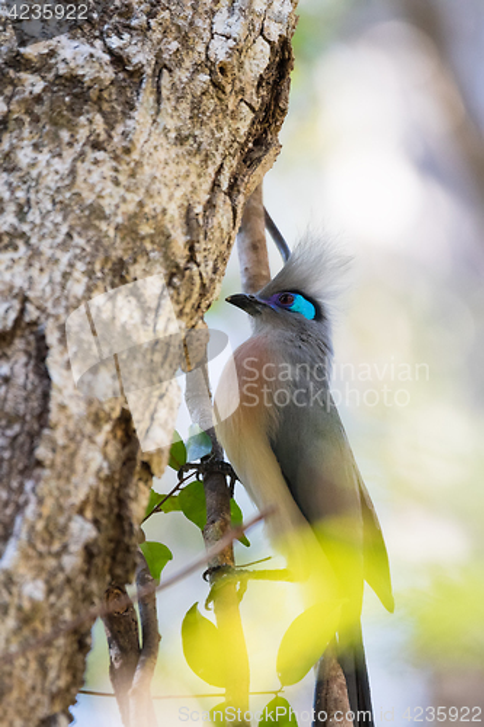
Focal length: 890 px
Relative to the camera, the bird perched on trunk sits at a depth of 54.0 cm.
